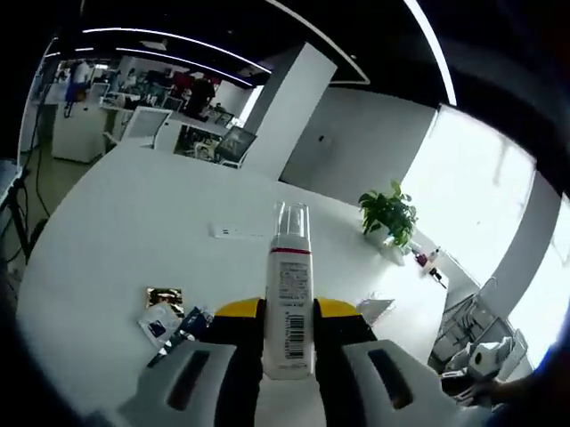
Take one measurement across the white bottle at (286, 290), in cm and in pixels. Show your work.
Actual size ~ 2.7 cm
Edge pixels: (265, 290), (313, 290)
Apparent size = 313 - 265 = 48 px
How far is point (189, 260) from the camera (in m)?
0.331
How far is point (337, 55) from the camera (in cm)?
214.9
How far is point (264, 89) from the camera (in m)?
2.581
